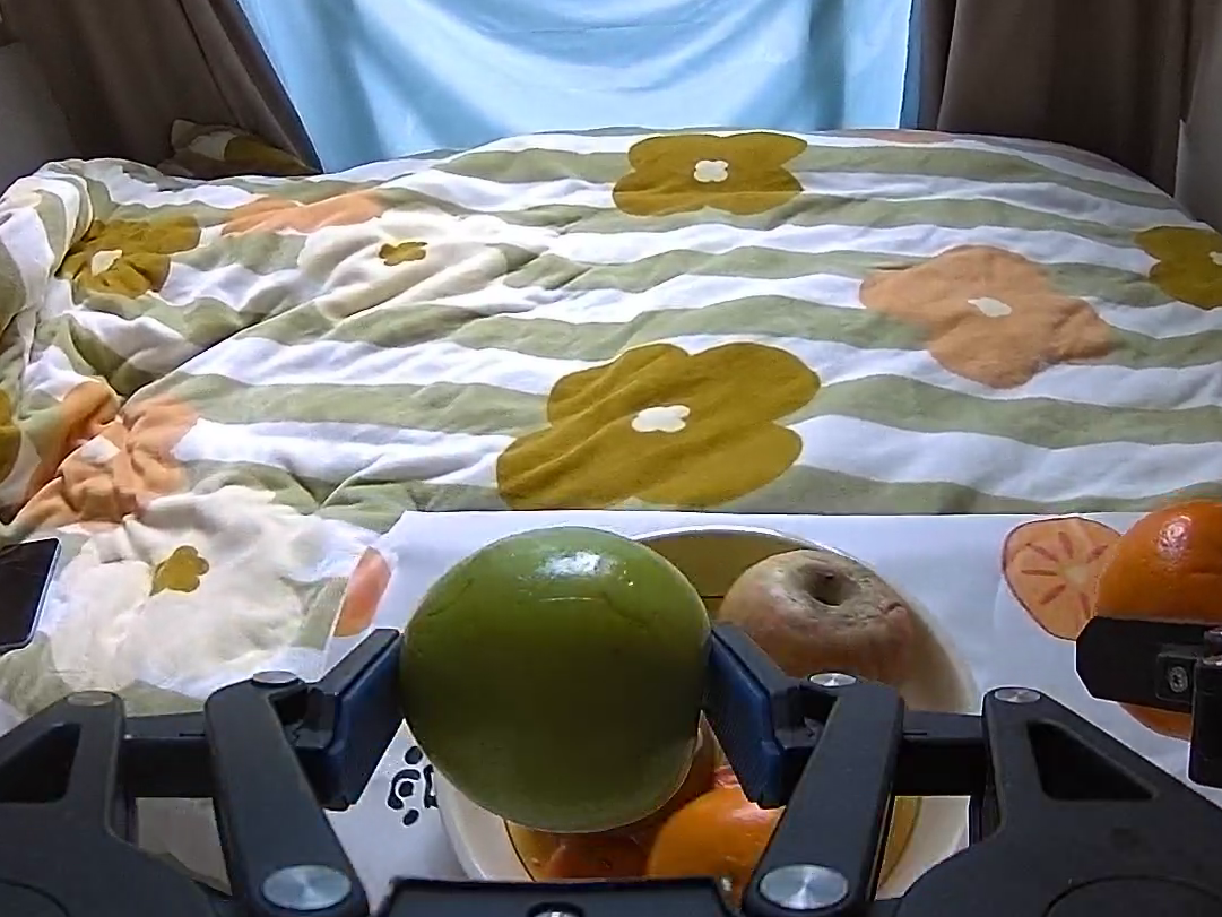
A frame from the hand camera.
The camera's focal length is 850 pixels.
Operator: To make the brown apple at x=817, y=611 as far from the camera as the green apple at x=554, y=662, which way would the brown apple at x=817, y=611 need to move, toward the camera or away from the camera?
Robot: toward the camera
Operator: Filling the blank in 'the green apple at x=554, y=662 is to the ___ of the brown apple at x=817, y=611', which word makes it true, left or right?
Robot: left
Operator: Is pulling the green apple at x=554, y=662 to the right in the photo a way to move it away from the brown apple at x=817, y=611?
Robot: no
